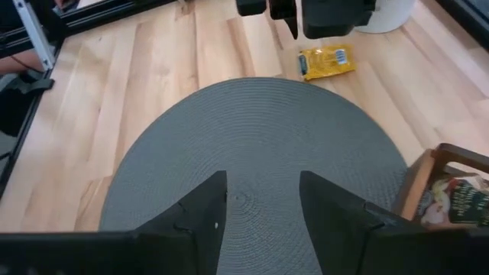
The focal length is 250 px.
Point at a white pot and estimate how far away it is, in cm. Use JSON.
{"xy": [391, 14], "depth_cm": 34.0}
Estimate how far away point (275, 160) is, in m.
0.304
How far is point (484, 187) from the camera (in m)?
0.190
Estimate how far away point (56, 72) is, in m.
0.529
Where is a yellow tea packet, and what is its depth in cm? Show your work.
Position in the image: (326, 61)
Opposite edges: (300, 66), (351, 56)
Apparent span = sqrt((351 - 300)^2 + (66 - 56)^2) = 52 px
Physical span ≈ 7.3 cm
Distance from the camera = focal length * physical span / apparent span = 250 * 7.3 / 52 = 35.1 cm
